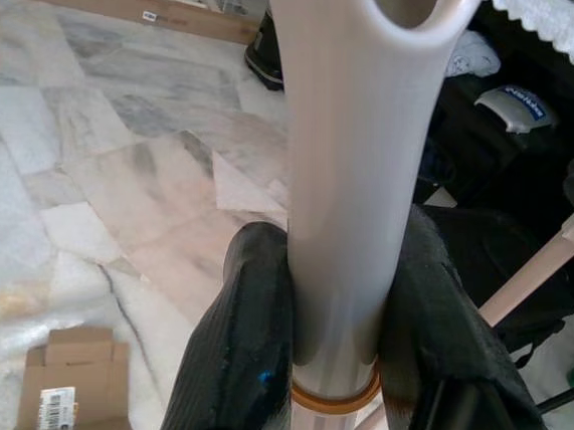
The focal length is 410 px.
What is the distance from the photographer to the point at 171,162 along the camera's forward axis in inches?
45.16

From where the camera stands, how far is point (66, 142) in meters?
1.05

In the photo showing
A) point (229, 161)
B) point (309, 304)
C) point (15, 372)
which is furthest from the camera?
point (229, 161)

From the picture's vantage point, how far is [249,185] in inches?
47.53

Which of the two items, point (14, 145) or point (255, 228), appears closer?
point (255, 228)

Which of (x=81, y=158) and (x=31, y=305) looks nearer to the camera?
(x=31, y=305)

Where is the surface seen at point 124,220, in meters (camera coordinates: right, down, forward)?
(-0.374, 0.013, 0.953)

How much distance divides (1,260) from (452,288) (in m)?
0.93

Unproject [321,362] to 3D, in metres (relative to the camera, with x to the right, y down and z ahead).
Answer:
(0.007, 0.030, 0.082)

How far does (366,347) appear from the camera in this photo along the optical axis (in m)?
0.08

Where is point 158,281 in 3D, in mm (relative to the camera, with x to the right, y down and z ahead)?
(-274, 143, 881)

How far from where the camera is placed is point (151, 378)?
746 mm

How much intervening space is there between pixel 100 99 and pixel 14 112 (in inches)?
8.92

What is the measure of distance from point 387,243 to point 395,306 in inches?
0.50

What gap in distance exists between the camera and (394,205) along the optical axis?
0.06 m

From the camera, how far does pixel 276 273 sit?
0.234ft

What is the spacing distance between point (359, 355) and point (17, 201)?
1.00 meters

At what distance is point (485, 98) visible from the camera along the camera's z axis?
1.15m

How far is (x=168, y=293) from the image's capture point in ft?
2.85

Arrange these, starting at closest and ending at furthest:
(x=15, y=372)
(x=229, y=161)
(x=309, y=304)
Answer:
(x=309, y=304)
(x=15, y=372)
(x=229, y=161)

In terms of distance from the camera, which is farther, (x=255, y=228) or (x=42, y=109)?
(x=42, y=109)

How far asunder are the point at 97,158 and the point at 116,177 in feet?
0.25

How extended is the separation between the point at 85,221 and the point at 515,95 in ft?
3.91
